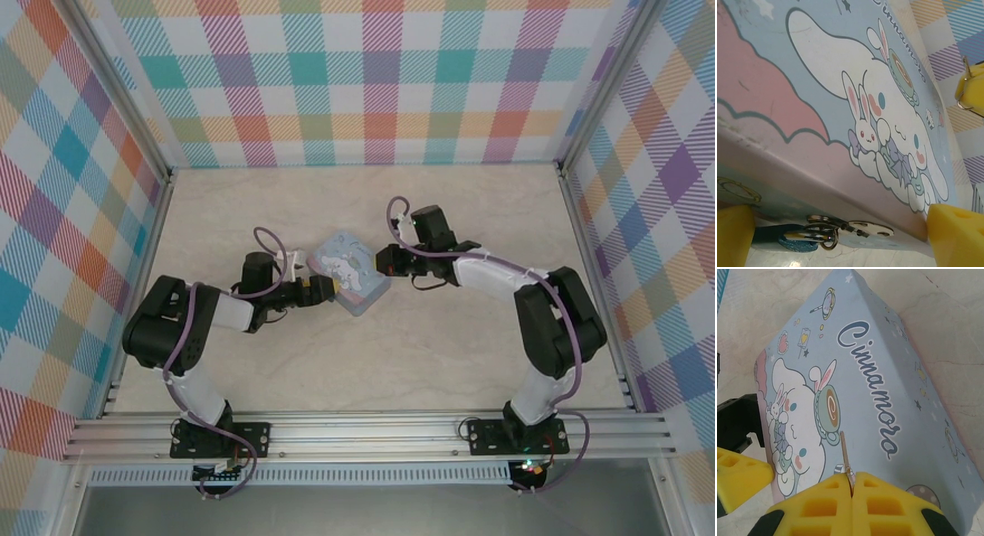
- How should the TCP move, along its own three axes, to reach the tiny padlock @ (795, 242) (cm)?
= left: 1.8 / down: 0.7 / back: 0.7
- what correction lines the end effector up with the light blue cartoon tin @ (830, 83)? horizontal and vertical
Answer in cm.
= left: 0.3 / up: 5.6
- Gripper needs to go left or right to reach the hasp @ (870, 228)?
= right
